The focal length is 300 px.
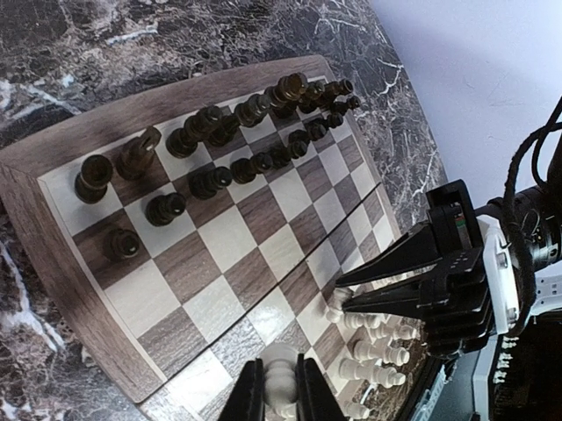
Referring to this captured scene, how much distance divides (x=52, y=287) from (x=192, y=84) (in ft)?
0.461

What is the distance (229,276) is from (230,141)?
0.274ft

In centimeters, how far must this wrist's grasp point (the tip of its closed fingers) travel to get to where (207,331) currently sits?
7.6

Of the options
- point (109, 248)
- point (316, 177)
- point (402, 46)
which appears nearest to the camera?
point (109, 248)

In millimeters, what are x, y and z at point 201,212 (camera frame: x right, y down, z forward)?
(-40, 1, 167)

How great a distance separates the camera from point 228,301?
0.169 metres

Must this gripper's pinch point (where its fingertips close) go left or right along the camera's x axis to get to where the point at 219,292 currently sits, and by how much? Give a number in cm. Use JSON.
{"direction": "left", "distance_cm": 3.3}

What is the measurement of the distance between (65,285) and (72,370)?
5.7cm

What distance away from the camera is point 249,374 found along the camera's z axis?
0.257ft

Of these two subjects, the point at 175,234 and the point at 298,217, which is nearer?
the point at 175,234

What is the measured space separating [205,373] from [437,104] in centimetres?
62.1

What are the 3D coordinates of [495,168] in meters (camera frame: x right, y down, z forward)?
(0.468, -0.090, 0.511)

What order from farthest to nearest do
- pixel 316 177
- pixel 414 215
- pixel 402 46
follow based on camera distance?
pixel 402 46, pixel 414 215, pixel 316 177

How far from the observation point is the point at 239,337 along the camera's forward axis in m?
0.169

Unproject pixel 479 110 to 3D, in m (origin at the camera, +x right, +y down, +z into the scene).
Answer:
(0.412, -0.203, 0.483)

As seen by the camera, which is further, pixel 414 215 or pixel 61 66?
pixel 414 215

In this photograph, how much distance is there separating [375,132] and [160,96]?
28.5 cm

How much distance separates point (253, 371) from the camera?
0.263 ft

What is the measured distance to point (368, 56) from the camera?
15.61 inches

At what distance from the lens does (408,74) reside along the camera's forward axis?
537 millimetres

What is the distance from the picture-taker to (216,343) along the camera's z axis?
159 millimetres

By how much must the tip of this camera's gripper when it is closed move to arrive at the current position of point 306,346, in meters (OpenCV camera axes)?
(0.022, 0.044, 0.110)

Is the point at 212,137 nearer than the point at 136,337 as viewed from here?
No

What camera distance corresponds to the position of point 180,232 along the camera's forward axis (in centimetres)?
15.7

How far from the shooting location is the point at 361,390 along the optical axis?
27.6 centimetres

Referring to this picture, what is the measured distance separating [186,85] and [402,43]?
0.535m

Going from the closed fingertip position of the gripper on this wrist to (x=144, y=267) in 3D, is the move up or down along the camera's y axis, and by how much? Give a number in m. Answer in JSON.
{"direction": "up", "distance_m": 0.026}
